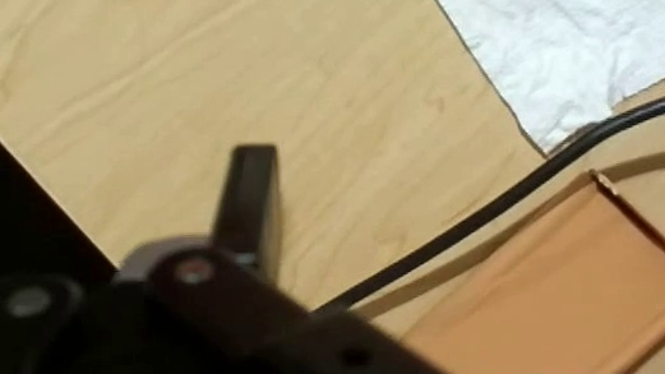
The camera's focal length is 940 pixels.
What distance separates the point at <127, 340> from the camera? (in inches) 4.6in.
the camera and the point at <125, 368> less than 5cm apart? No.
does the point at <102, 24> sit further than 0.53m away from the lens No.
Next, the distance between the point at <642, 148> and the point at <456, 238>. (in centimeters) 10.1cm.
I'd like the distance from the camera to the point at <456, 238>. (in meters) 0.362m.
